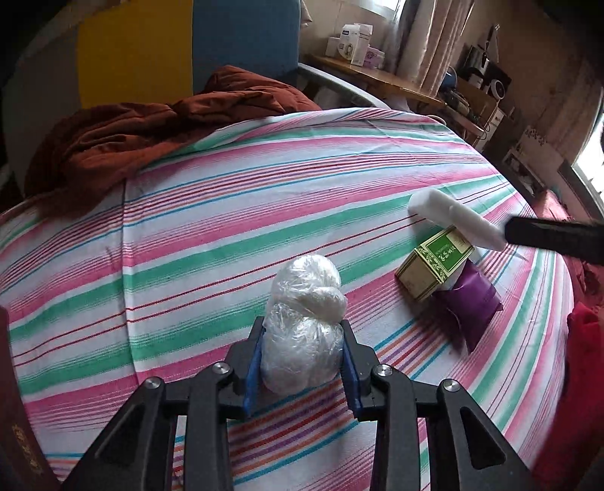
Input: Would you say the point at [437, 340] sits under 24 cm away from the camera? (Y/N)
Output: Y
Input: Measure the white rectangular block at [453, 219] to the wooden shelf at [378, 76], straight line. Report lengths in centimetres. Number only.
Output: 90.8
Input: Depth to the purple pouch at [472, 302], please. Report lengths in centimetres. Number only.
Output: 13.1
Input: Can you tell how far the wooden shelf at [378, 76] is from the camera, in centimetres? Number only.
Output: 67.1
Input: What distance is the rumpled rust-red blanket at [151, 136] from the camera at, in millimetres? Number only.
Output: 174
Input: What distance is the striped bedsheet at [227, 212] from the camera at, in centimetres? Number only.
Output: 16.5
